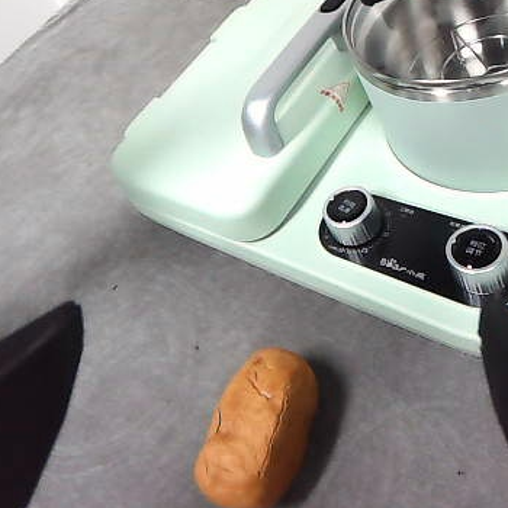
Moving the center of a region of interest from the orange-brown potato over to the mint-green small steamer, is the horizontal move to the left or right? Return JSON.
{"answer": "right"}

Suppose a pointer is wrongly resting on the orange-brown potato instead of the mint-green small steamer. To fix it, should it slide left or right in the picture? Return JSON.
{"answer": "right"}

